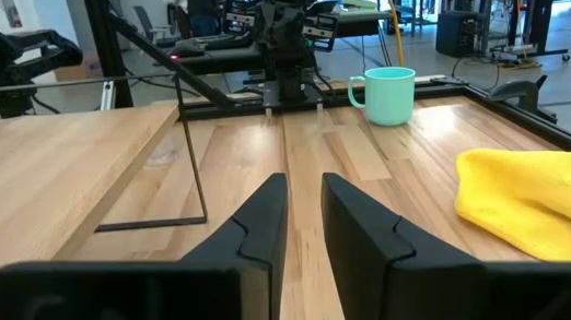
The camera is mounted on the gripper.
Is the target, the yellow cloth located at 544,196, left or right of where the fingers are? For the yellow cloth located at 544,196, it's right.
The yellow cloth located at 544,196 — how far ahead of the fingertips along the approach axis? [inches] Approx. 8.2in.
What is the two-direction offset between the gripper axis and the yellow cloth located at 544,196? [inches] It's 10.1in to the right and 5.2in down.
